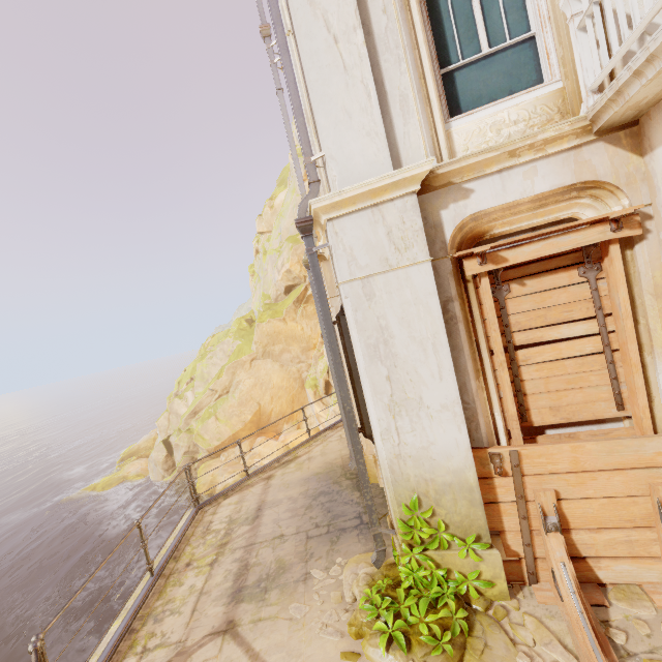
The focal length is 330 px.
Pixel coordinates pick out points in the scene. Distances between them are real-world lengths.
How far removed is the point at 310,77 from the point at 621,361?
4.56m

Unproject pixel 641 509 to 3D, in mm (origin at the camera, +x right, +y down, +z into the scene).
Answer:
(3147, 1807, 3352)

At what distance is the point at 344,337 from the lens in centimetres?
420

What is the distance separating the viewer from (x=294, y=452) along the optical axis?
9.07 m

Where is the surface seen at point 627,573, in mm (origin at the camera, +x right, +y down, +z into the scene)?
(3092, 2530, 3453)

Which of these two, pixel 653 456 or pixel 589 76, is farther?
pixel 653 456

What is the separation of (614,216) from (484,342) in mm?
1628

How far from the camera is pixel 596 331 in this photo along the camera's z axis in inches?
138

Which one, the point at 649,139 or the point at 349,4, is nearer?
the point at 649,139

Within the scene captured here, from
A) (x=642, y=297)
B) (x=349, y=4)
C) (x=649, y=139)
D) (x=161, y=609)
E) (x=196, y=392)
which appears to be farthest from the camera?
(x=196, y=392)

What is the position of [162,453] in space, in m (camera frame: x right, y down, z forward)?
(-15.30, 11.16, 30.12)

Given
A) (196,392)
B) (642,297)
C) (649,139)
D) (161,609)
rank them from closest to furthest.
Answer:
1. (649,139)
2. (642,297)
3. (161,609)
4. (196,392)

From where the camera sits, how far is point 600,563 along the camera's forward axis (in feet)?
11.5

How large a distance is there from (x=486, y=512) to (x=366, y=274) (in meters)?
3.04

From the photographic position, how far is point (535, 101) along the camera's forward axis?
346cm

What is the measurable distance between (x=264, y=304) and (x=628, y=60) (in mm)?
27797

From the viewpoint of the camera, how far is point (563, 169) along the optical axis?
128 inches

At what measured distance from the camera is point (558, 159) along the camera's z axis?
3.26 meters

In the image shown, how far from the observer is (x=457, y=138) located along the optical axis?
12.2ft

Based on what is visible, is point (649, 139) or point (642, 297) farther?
point (642, 297)

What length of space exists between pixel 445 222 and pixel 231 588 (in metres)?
5.66

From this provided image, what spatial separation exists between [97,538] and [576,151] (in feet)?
112

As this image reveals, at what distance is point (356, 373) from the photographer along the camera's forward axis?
423 cm
